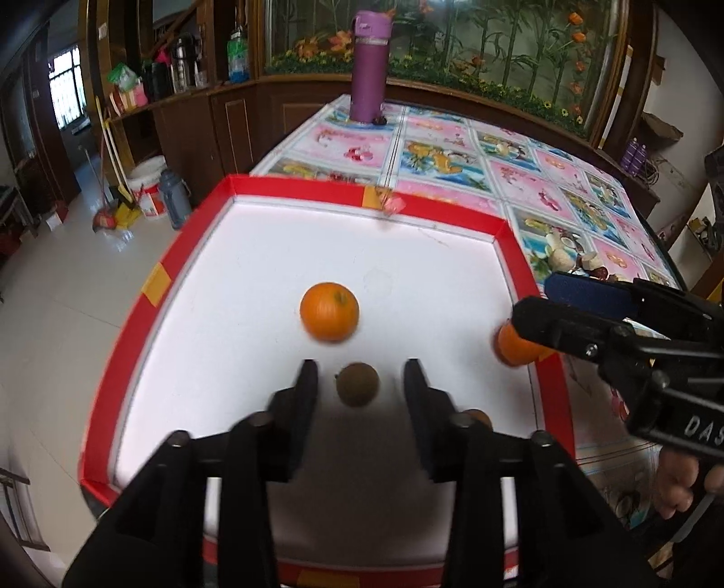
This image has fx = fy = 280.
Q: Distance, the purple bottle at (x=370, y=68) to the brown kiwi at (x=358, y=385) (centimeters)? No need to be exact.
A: ~48 cm
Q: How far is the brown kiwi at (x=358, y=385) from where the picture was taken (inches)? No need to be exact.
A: ~5 in
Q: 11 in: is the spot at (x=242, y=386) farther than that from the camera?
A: no
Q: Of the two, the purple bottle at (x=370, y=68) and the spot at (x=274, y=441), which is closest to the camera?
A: the spot at (x=274, y=441)
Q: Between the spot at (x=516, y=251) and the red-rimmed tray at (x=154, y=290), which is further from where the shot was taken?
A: the spot at (x=516, y=251)
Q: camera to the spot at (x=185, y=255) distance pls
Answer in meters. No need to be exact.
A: ~0.17 m
